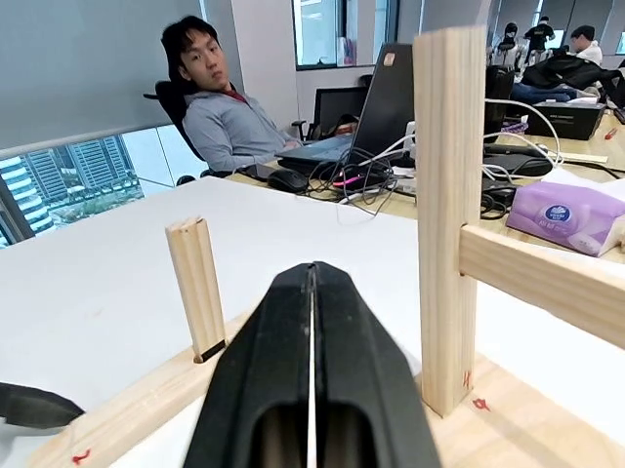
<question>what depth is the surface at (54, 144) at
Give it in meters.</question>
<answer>1.223 meters.</answer>
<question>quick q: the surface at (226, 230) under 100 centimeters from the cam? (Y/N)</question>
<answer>Y.</answer>
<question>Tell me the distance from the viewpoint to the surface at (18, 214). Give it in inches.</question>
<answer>43.1 inches.</answer>
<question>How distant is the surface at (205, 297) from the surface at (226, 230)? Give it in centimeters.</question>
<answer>28.6 centimeters.</answer>
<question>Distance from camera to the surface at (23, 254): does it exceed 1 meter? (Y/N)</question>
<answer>N.</answer>
